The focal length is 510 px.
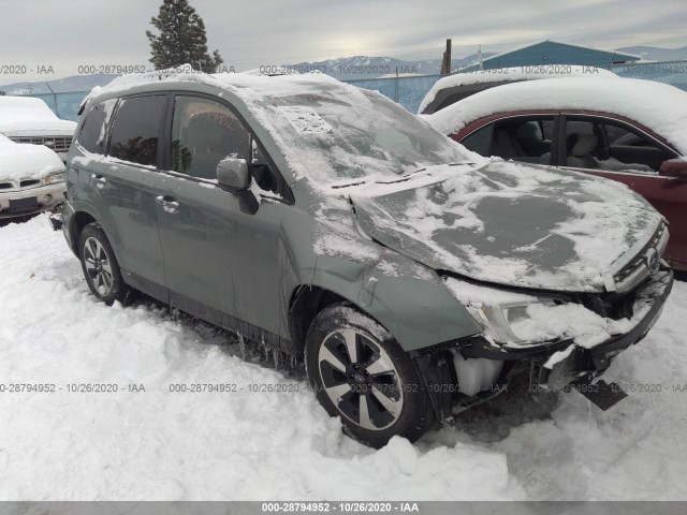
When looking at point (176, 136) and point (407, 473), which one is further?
point (176, 136)

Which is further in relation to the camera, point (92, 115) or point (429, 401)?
point (92, 115)

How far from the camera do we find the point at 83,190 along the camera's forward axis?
4.19 metres

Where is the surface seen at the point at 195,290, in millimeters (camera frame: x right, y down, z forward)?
(-957, 212, 3316)

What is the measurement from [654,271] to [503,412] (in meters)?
1.03

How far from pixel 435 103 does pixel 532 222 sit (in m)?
4.30

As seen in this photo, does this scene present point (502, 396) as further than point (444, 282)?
Yes

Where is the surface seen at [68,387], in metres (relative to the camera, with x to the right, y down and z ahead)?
(-1.68, 0.79, 3.12)

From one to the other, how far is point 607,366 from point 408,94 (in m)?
12.1

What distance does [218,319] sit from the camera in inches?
128

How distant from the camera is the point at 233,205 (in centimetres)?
289

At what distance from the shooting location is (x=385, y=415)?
2439 mm

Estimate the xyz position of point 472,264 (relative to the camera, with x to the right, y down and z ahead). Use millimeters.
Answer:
(547, 30, 2164)

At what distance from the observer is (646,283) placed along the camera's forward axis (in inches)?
97.9

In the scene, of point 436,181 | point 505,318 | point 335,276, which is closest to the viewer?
point 505,318

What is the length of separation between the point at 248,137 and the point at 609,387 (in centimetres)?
225

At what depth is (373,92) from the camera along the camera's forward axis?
394 cm

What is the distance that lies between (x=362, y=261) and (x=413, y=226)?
0.32 m

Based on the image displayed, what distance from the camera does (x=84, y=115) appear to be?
4.42 m

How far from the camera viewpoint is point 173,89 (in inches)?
137

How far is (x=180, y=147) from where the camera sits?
3371 millimetres

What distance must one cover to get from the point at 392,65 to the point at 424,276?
39.5 feet

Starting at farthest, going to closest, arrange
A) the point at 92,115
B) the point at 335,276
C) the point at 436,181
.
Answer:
the point at 92,115 > the point at 436,181 > the point at 335,276
